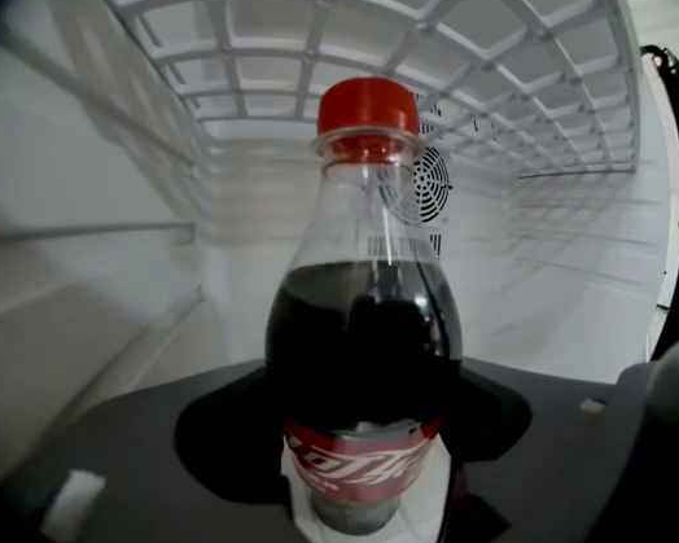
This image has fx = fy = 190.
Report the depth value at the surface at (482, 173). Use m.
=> about 0.173 m
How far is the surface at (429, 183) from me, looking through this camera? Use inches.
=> about 6.2 in
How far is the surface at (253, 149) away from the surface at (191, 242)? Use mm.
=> about 77 mm
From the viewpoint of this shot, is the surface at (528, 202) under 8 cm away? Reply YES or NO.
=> NO
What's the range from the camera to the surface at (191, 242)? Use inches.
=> about 4.4 in
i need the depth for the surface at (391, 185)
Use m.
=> about 0.077 m
